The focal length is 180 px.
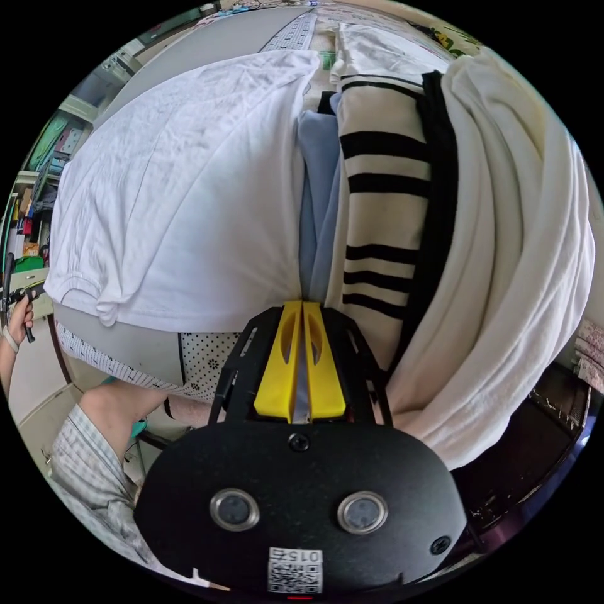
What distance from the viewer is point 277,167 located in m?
0.130

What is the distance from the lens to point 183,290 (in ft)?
0.531

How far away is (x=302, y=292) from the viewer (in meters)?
0.157

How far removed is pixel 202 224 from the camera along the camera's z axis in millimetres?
147

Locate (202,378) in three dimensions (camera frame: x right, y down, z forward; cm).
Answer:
(-12.4, 8.7, 18.7)

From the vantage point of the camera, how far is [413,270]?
3.56 inches

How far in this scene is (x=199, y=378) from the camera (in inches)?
7.36

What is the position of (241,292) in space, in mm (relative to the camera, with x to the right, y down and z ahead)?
(-61, -14, 165)

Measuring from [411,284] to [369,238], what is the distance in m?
0.037

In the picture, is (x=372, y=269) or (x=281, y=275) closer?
(x=372, y=269)

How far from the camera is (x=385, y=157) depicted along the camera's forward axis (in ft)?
0.235

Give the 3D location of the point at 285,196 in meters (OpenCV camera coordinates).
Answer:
(-0.017, -0.095, 0.137)

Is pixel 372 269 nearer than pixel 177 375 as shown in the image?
Yes

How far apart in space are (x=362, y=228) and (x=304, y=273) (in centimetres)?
6.8

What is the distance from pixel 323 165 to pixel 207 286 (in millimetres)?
155

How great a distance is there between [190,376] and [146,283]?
0.404 feet

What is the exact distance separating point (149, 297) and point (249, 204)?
15.3cm

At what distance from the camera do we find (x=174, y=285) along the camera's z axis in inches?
6.28

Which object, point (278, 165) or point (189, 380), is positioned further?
point (189, 380)

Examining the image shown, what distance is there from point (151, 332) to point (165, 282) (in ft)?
0.223

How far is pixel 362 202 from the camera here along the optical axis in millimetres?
91
